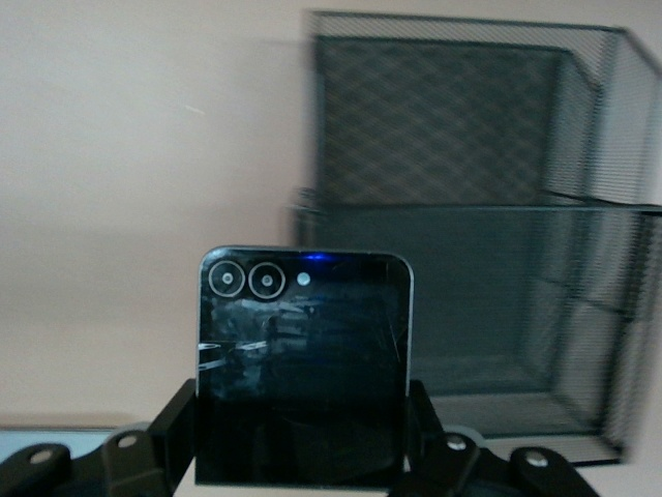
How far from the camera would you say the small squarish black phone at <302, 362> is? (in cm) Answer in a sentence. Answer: From the lens, the small squarish black phone at <302, 362> is about 14.5 centimetres away.
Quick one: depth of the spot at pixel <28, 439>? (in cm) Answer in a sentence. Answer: Seen from the camera, the spot at pixel <28, 439> lies at a depth of 41.8 centimetres.
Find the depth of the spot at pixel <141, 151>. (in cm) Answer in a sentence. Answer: From the lens, the spot at pixel <141, 151> is about 36.8 centimetres away.
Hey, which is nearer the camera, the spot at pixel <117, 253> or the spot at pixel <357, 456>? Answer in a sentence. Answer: Looking at the spot at pixel <117, 253> and the spot at pixel <357, 456>, the camera sits closer to the spot at pixel <357, 456>.
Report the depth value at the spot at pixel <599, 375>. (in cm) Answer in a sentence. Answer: Looking through the camera, the spot at pixel <599, 375> is about 33.3 centimetres away.
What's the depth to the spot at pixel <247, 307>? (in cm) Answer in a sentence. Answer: The spot at pixel <247, 307> is at a depth of 14.4 centimetres.
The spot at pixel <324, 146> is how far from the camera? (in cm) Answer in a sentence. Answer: The range from the camera to the spot at pixel <324, 146> is 37.8 centimetres.
